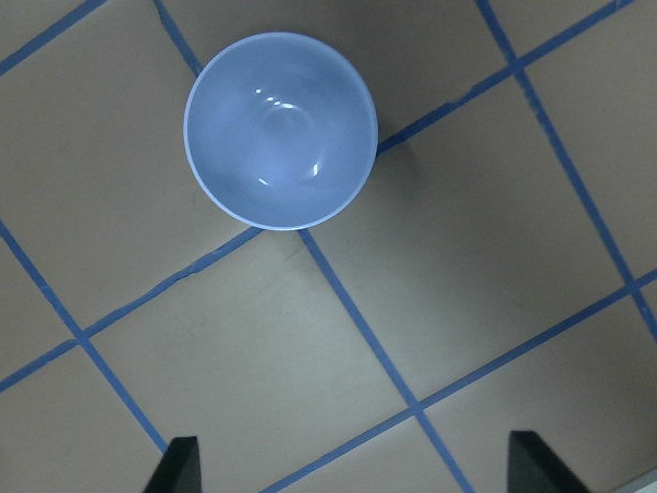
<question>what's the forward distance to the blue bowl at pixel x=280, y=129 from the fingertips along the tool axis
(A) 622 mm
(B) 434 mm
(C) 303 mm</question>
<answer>(C) 303 mm</answer>
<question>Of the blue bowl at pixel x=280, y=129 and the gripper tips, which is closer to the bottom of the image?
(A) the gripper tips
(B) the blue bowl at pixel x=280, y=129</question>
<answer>(A) the gripper tips</answer>
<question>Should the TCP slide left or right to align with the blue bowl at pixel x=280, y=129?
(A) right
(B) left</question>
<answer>(B) left</answer>
